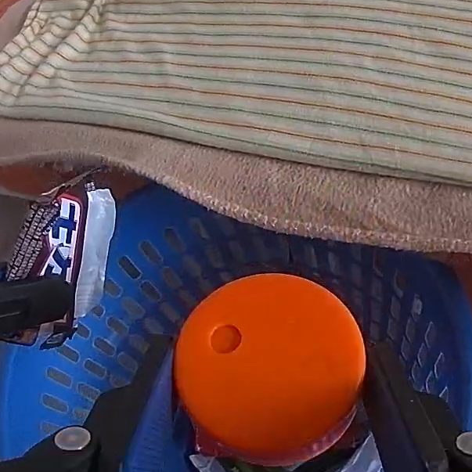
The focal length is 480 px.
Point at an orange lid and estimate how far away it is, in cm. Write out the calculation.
Location: (269, 365)
Opposite edges: (217, 442), (326, 289)
Size in pixels = √((326 - 217)² + (442 - 289)²) = 188 px
Physical size ≈ 4.4 cm
Distance = focal length × physical size / size in pixels = 480 × 4.4 / 188 = 11.2 cm
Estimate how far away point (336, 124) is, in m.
0.19
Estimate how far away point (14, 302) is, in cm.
15.4
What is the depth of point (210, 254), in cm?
33.0
